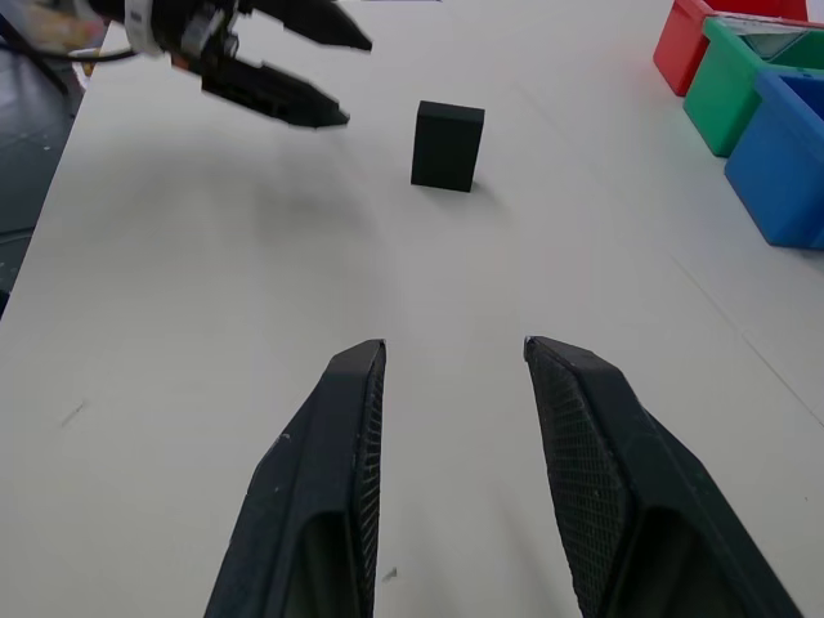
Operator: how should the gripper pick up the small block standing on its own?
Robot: line the fingers up with two opposite sides and close them gently so it doesn't tip over.
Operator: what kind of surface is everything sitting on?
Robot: a white tabletop
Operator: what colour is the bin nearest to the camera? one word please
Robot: blue
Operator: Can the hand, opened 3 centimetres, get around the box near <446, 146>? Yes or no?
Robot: No.
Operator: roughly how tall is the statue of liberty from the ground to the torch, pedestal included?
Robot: it's about 93 metres tall, counting the pedestal.
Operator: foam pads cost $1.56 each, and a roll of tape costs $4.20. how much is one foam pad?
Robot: one foam pad costs $1.56.
